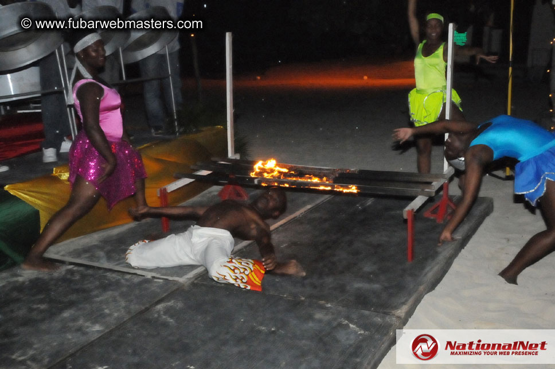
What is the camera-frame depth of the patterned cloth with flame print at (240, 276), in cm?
372.9
